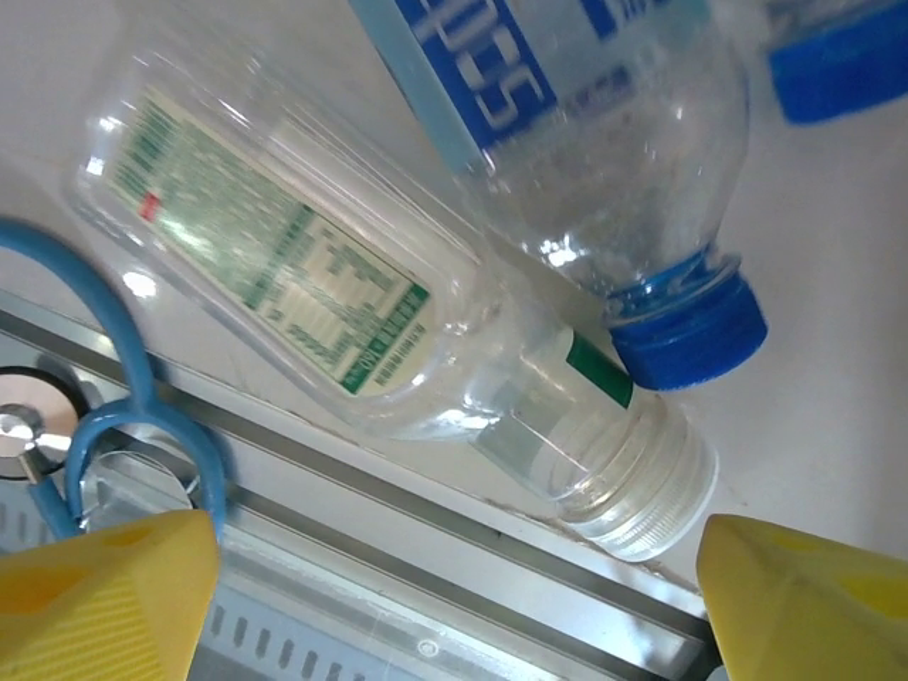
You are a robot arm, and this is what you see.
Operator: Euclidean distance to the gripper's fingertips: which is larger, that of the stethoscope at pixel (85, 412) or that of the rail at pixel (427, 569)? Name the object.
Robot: stethoscope
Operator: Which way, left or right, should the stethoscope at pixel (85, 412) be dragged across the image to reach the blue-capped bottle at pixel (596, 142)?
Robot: right
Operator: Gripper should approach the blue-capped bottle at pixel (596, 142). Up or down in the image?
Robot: up
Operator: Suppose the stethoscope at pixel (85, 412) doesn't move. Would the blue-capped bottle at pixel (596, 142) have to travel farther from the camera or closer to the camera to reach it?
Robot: farther
